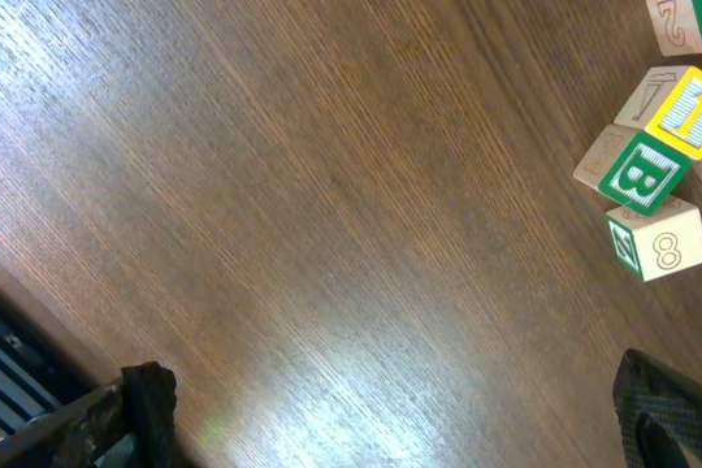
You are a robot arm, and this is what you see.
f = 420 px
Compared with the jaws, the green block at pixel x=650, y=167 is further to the right in the image.
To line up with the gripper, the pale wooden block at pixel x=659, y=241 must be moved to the left in this image.
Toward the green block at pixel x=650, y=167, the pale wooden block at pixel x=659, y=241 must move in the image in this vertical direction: up.
